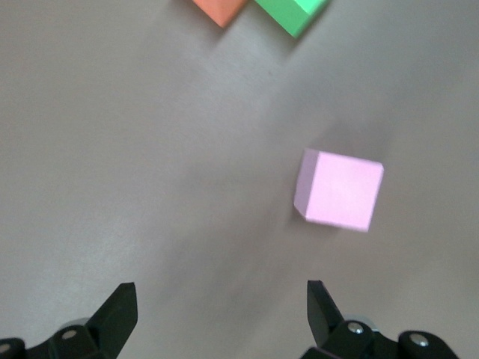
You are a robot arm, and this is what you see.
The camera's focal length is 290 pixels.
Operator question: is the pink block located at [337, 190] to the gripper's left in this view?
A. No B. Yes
A
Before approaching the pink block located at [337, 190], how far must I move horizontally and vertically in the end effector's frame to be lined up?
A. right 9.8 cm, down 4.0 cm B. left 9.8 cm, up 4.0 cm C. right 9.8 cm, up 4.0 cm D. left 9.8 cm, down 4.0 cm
C
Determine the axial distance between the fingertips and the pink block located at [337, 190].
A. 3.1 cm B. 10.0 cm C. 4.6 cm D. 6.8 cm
B
